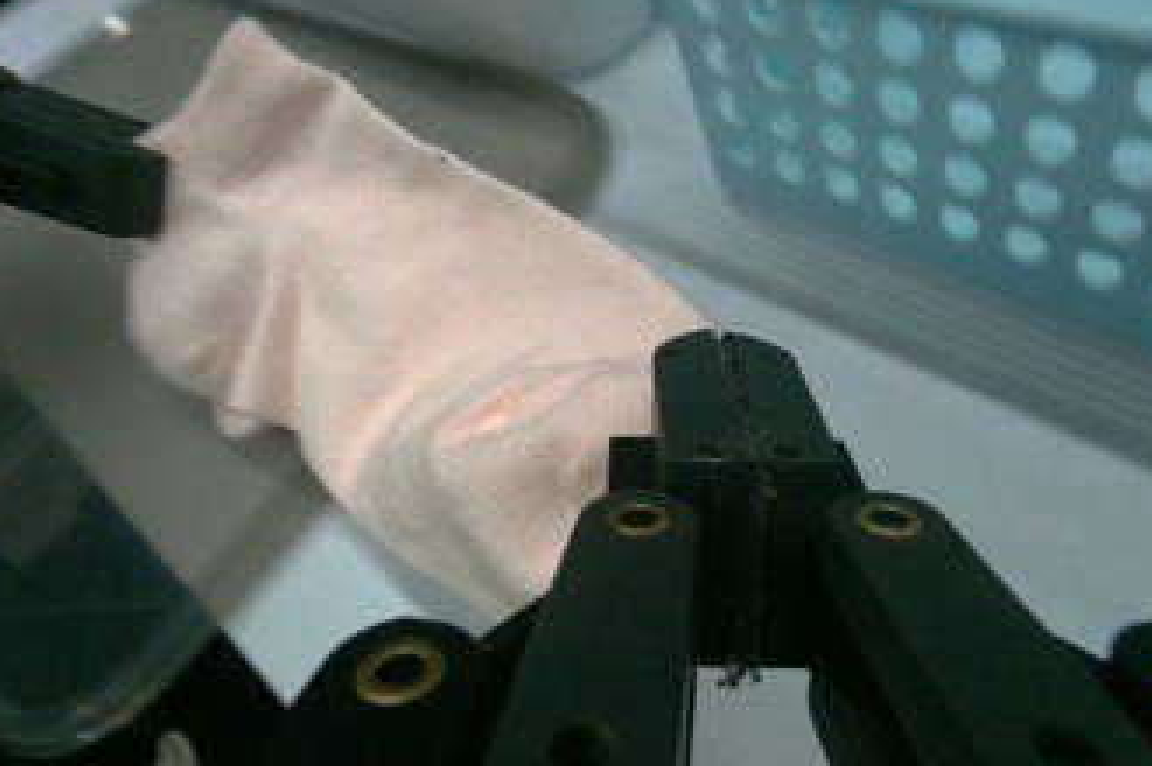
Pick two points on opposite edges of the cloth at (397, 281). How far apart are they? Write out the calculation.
Real size ≈ 7.5 cm
Endpoints: (299, 437), (470, 168)
Size in the image = √((470 - 299)² + (437 - 168)²) = 319 px
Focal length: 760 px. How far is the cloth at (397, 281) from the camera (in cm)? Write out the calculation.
Depth = focal length × real size / size in the image = 760 × 7.5 / 319 = 17.9 cm
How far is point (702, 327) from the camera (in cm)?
14.3
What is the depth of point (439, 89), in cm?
28.6
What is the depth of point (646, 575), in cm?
6.2
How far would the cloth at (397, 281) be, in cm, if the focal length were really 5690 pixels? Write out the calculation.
Depth = focal length × real size / size in the image = 5690 × 7.5 / 319 = 133.8 cm
